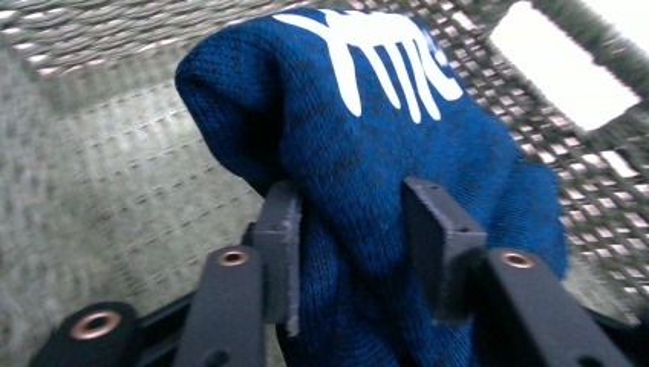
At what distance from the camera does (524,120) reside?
214 millimetres

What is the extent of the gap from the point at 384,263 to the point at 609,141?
6.69 inches

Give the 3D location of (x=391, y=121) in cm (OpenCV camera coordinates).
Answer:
(2.1, -1.9, 10.4)

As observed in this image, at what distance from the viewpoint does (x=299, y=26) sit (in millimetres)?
97

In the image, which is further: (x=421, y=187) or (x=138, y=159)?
(x=138, y=159)

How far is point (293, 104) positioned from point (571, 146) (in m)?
0.190

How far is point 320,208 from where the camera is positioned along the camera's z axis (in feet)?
0.293

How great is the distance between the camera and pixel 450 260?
0.073 metres

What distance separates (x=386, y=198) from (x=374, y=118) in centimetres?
2.4

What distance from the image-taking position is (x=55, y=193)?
160 millimetres

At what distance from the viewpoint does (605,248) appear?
0.692 ft

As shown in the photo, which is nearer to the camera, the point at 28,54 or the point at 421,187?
the point at 421,187

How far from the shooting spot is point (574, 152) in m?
0.197

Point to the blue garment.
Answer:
(368, 138)

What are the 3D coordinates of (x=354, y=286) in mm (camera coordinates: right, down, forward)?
(8, 28, 92)

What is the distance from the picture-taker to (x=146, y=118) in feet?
0.758

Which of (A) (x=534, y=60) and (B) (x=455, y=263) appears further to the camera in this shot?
(A) (x=534, y=60)

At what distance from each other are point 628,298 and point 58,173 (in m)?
0.349
